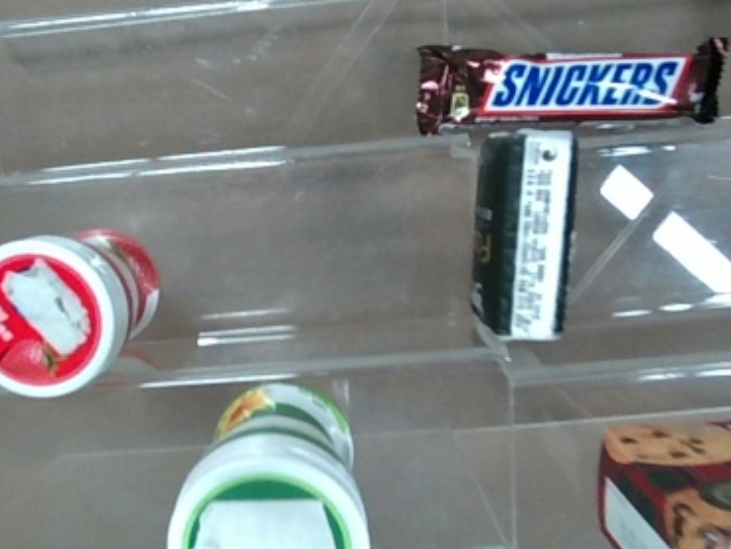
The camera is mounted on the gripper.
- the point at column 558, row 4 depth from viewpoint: 41.6 centimetres
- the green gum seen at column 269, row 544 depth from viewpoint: 19.7 centimetres
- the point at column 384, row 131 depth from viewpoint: 41.7 centimetres
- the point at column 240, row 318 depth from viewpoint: 41.9 centimetres
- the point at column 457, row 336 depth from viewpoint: 42.4 centimetres
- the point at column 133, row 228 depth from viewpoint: 41.2 centimetres
